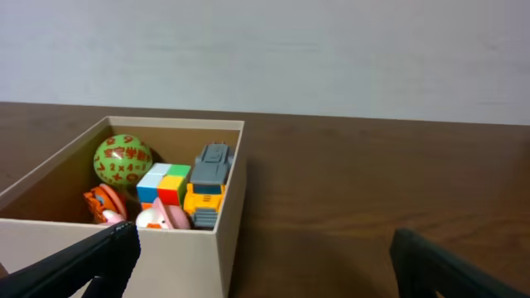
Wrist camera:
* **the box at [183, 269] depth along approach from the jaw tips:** 3 inches
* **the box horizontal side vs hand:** left
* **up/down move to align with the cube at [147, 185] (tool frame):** down by 4 inches
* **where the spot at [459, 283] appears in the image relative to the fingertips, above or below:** below
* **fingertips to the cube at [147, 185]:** 10 inches
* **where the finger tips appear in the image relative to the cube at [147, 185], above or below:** below
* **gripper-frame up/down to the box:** down by 4 inches
